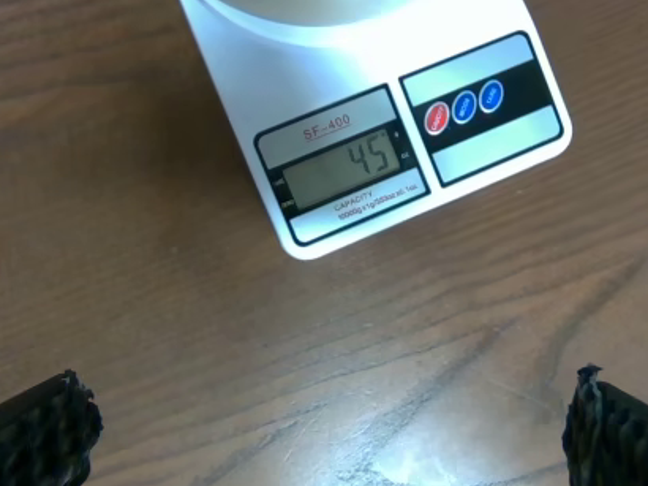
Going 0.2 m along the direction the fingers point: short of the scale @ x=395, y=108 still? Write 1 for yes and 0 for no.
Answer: 0
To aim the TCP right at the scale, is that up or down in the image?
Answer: Up, toward the scale.
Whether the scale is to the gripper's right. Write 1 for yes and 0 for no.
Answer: 1
